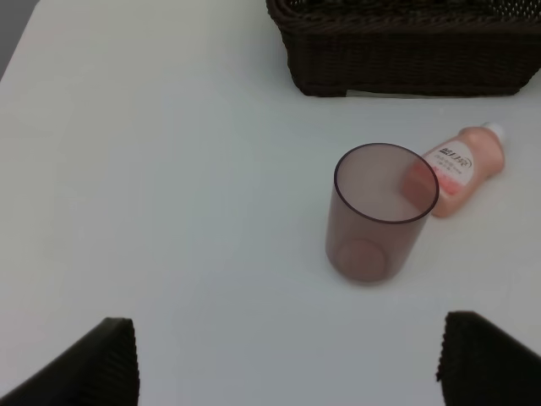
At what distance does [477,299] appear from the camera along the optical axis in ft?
1.270

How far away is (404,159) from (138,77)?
31.7cm

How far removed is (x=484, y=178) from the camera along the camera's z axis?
444mm

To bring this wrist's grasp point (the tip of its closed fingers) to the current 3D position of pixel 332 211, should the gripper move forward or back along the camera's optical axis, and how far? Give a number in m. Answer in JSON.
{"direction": "forward", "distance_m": 0.227}

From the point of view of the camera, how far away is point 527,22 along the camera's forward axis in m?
0.443

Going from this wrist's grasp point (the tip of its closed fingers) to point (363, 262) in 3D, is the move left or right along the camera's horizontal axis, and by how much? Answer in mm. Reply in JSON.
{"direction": "right", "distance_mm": 59}

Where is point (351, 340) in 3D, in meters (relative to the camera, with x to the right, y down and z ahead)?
(0.054, 0.096, 0.366)

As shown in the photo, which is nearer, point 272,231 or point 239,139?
point 272,231

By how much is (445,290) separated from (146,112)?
32.2cm

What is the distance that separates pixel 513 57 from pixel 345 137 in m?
0.169

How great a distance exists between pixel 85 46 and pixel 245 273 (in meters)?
0.341

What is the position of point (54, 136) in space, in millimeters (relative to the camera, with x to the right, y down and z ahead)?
(-206, -65, 483)

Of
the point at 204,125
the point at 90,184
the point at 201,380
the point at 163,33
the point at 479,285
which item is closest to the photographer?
the point at 201,380

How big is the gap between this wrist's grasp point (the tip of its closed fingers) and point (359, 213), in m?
0.201

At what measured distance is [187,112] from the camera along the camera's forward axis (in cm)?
50.9

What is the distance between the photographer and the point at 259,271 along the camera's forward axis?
15.68 inches

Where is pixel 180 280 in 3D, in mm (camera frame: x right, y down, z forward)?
(-73, 57, 393)

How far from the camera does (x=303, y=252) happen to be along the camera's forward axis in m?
0.410

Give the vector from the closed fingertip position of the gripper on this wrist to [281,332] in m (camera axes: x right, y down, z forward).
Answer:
(0.001, 0.061, 0.244)

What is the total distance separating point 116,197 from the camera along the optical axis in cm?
44.1

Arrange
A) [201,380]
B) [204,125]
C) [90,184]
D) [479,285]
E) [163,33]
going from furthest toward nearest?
1. [163,33]
2. [204,125]
3. [90,184]
4. [479,285]
5. [201,380]

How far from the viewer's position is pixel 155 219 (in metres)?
0.427

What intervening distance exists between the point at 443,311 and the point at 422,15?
0.252 meters

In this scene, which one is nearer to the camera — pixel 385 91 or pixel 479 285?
pixel 479 285

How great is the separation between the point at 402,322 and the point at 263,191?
0.525 ft

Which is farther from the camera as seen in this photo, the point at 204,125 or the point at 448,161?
the point at 204,125

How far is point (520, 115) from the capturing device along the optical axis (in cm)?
51.3
